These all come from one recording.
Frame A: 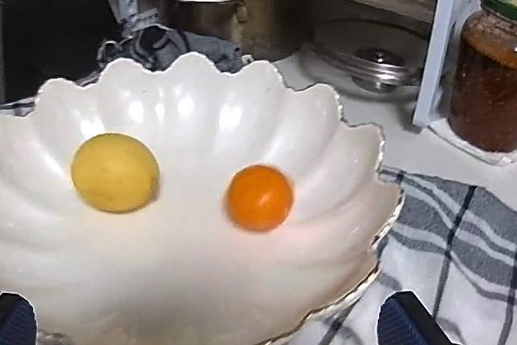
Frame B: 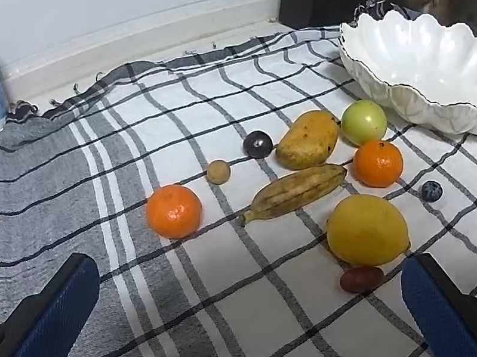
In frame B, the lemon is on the right.
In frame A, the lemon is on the left.
